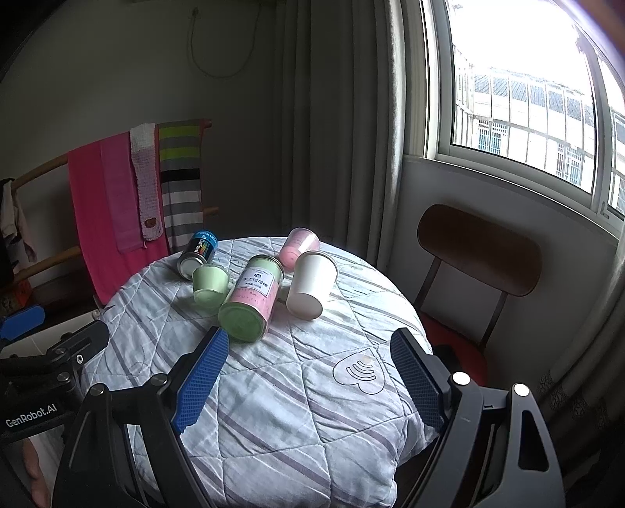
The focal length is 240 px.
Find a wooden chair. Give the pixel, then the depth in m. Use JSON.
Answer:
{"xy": [479, 250], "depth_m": 0.594}

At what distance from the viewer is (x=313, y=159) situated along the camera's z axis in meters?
1.090

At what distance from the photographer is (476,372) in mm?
524

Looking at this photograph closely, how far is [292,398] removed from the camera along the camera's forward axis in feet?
0.746

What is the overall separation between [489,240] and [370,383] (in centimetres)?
60.7

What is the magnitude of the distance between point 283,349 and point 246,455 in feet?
0.465

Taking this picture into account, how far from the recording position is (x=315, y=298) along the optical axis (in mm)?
317

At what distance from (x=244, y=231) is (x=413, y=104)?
1.258 m

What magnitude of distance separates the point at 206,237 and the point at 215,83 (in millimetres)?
1253

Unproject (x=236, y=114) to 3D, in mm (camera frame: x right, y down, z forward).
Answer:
(-446, -946, 1227)

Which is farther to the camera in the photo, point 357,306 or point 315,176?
point 315,176

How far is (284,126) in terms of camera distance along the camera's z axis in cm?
113.9

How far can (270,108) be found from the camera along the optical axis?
1335 millimetres

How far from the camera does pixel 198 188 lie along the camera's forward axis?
3.415ft

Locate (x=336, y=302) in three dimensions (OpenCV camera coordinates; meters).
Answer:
(0.045, 0.055, 0.377)

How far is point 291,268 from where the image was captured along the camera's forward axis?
1.533 ft

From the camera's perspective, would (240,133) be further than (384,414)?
Yes

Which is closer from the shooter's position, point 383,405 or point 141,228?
point 383,405
